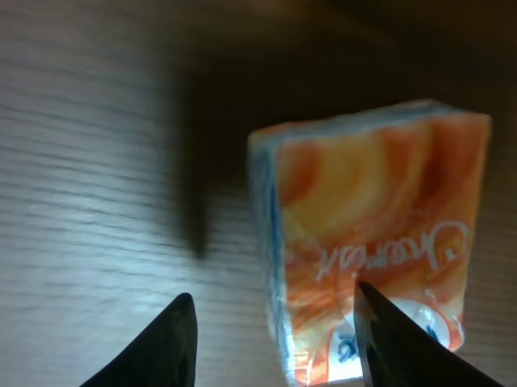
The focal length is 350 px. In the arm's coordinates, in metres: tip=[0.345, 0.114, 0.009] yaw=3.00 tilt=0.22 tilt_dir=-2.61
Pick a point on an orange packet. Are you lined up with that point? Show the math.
Orange packet: pixel (375, 204)
Where the gripper would land: (253, 281)
Error right in the picture ≈ 0.030 m
Error up in the picture ≈ 0.031 m
Picture right, in the arm's axes = (cos(yaw), sin(yaw)) = (cos(3.00), sin(3.00)) = (-0.990, 0.141)
Picture up, in the arm's axes = (-sin(yaw), cos(yaw)) = (-0.141, -0.990)
Move = error right · picture right + error up · picture up = 0.030 · (-0.990, 0.141) + 0.031 · (-0.141, -0.990) = (-0.034, -0.026) m
New position = tip + move = (0.345, 0.114) + (-0.034, -0.026) = (0.311, 0.088) m
Distance to move = √((-0.034)² + (-0.026)²) = 0.043 m
Lined up (within 0.02 m)? 0.043 ≥ 0.02, so no
